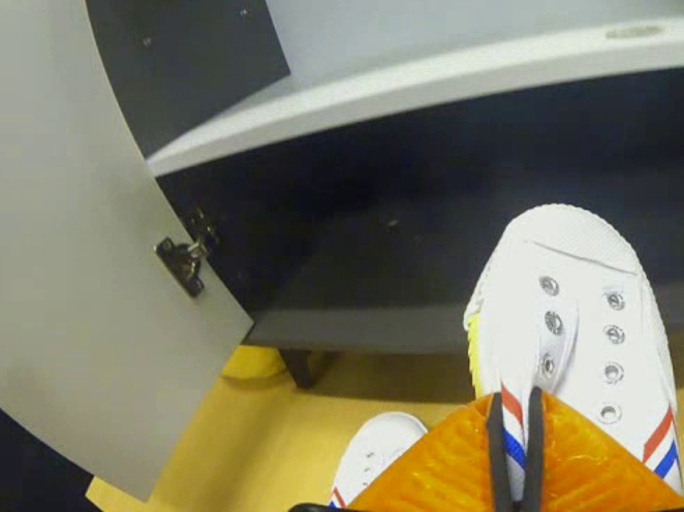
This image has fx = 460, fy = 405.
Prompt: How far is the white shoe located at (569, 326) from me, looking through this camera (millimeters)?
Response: The white shoe located at (569, 326) has a depth from the camera of 134 mm.

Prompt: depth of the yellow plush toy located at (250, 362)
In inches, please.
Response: Along the camera's viewing axis, the yellow plush toy located at (250, 362) is 18.5 in out.

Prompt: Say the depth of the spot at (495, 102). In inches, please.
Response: The camera is separated from the spot at (495, 102) by 16.2 in.

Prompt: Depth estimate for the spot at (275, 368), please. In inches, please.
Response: The camera sees the spot at (275, 368) at a depth of 18.7 in.

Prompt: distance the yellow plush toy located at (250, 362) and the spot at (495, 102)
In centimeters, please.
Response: The spot at (495, 102) lies at a distance from the yellow plush toy located at (250, 362) of about 40.7 cm.

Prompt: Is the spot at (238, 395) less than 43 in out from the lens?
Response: yep

